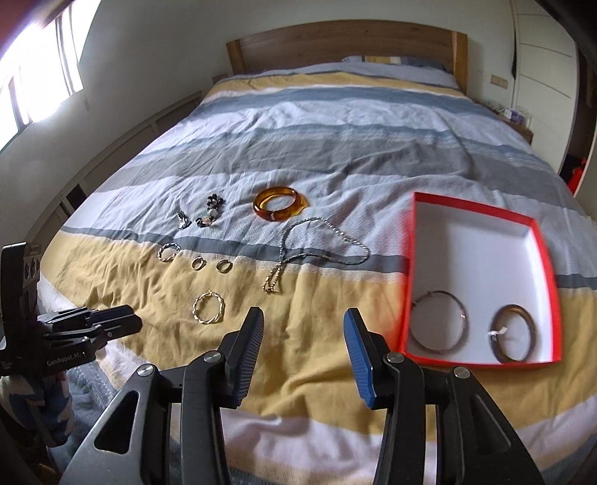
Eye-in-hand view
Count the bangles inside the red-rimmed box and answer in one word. Two
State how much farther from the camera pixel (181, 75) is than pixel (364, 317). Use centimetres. Roughly 113.9 cm farther from the camera.
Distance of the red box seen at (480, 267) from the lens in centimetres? Roughly 22.7 cm.
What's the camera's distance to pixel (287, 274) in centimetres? Somewhere near 26.8 cm.
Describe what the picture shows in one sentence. Black gripper jaws reach over a bed with striped yellow, grey and white bedding, where assorted jewellery is laid out next to a shallow white box with a red rim that holds two bangles.
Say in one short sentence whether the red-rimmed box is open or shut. The red-rimmed box is open.
